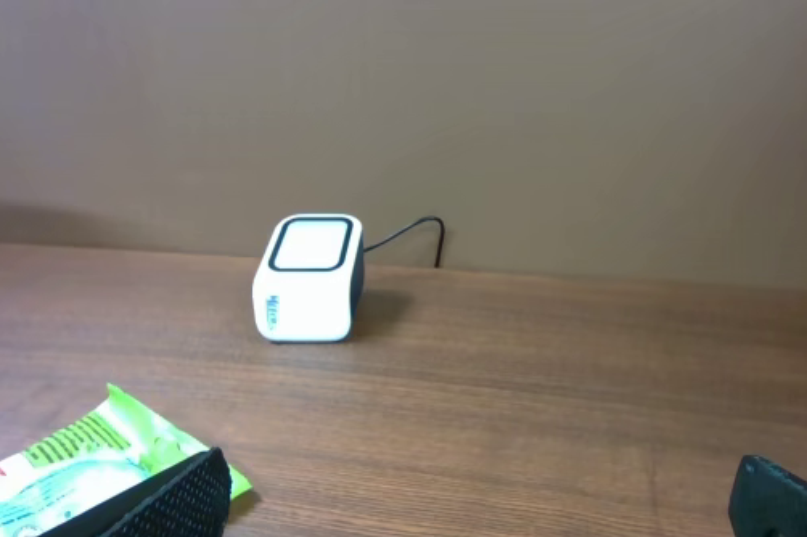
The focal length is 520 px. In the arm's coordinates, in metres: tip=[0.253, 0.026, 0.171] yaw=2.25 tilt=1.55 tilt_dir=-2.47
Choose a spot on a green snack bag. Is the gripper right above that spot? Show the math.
Green snack bag: at (102, 455)
Spot straight below the gripper: below the image
Offset right in the image ≈ -0.233 m
Offset up in the image ≈ 0.173 m
Image right, in the arm's axes = (cos(yaw), sin(yaw)) = (cos(2.25), sin(2.25)) = (-0.628, 0.778)
Image up, in the arm's axes = (-sin(yaw), cos(yaw)) = (-0.778, -0.628)
Move = offset right × image right + offset up × image up = -0.233 × (-0.628, 0.778) + 0.173 × (-0.778, -0.628) = (0.012, -0.290) m
Goal = tip + move = (0.253, 0.026) + (0.012, -0.290) = (0.265, -0.264) m
Distance to move = √(0.012² + (-0.290)²) = 0.290 m
Lined up (within 0.02 m)? 0.290 ≥ 0.02, so no
